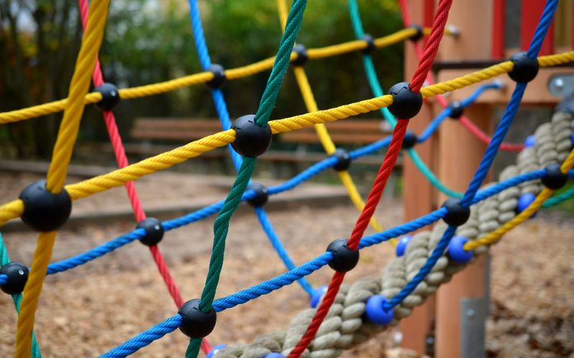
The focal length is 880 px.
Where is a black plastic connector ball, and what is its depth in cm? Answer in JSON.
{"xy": [44, 207], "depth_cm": 84.1}
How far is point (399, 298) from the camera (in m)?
1.26
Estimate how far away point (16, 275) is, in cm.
115.5
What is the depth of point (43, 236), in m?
0.85
